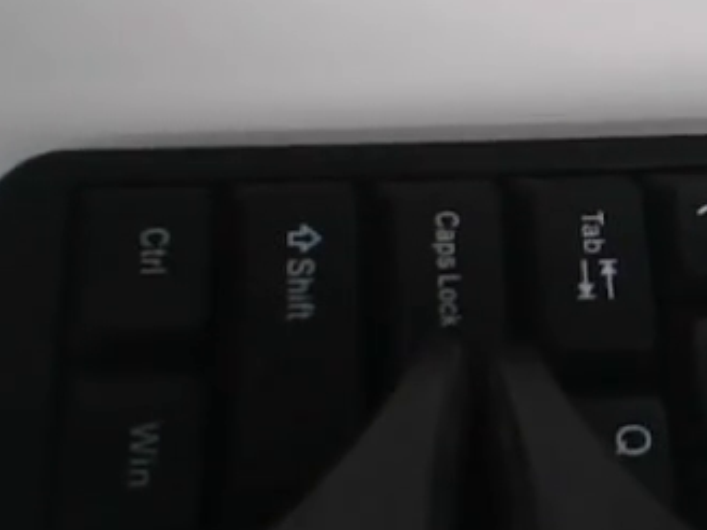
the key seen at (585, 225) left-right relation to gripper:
right
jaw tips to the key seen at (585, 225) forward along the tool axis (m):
0.028
